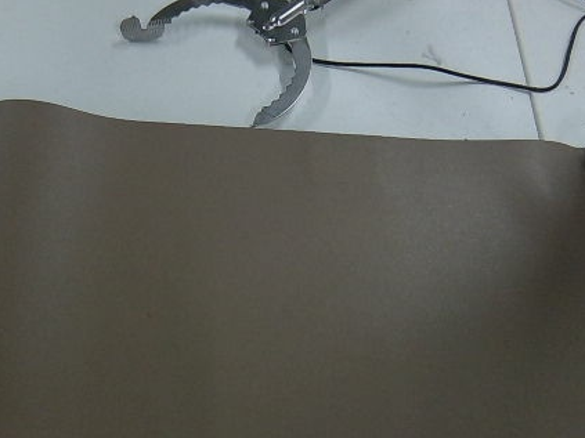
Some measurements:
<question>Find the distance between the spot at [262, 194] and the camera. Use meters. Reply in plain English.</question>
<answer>Measured from the camera, the spot at [262, 194] is 0.345 m away.</answer>
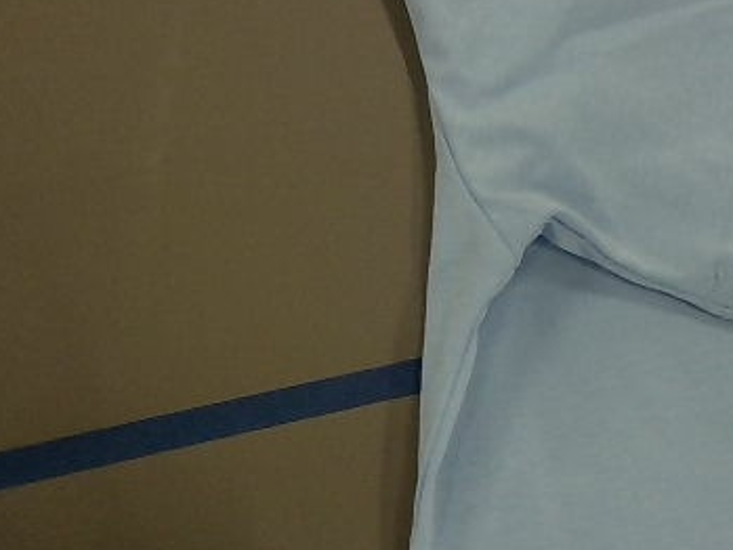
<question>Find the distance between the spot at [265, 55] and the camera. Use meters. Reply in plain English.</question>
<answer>Measured from the camera, the spot at [265, 55] is 0.310 m away.</answer>
